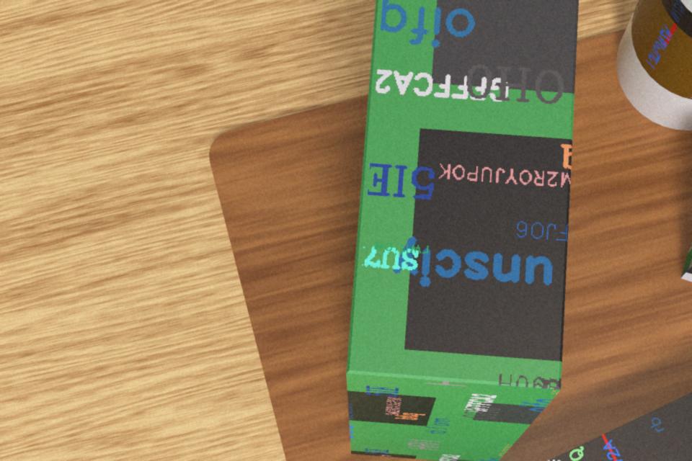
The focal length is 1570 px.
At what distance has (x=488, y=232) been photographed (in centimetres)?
44.6

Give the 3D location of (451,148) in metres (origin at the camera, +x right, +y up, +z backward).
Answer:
(0.030, 0.024, -0.453)

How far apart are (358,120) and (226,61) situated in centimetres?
6.5

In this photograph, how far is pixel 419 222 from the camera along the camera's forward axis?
447mm

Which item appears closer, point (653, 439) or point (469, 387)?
point (469, 387)

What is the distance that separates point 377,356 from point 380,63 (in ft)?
0.284

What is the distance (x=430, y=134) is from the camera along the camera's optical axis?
0.454 metres

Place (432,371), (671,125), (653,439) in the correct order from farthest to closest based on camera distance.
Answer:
(671,125) → (653,439) → (432,371)

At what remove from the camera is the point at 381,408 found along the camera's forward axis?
0.504 meters

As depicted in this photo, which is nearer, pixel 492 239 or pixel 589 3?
pixel 492 239

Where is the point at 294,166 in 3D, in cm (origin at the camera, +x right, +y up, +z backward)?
(-2.2, 2.8, -68.4)

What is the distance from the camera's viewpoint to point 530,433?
65.5cm

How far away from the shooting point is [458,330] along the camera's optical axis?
17.31 inches

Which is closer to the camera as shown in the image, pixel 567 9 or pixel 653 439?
pixel 567 9

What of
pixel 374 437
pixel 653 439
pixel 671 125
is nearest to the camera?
pixel 374 437

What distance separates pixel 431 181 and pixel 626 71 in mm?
250

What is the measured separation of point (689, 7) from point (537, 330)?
189mm

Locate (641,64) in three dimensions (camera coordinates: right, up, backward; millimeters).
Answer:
(122, 69, -652)

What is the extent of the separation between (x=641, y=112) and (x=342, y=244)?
143mm

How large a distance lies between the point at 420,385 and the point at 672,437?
22.1cm

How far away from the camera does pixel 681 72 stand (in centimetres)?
62.5

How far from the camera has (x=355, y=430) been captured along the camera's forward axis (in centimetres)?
57.0

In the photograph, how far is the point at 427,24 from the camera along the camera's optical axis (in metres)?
0.462
